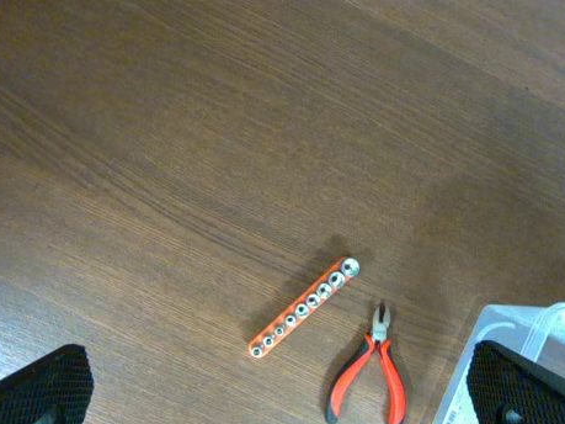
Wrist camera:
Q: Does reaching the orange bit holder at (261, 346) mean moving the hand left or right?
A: The answer is left.
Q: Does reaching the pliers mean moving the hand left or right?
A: The answer is right.
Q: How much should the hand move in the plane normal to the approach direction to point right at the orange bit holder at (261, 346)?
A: Move 0.7 in to the left and 7.1 in down.
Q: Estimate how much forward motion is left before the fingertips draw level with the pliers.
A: Still 8.0 in.
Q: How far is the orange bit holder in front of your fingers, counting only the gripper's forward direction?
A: Still 7.7 in.
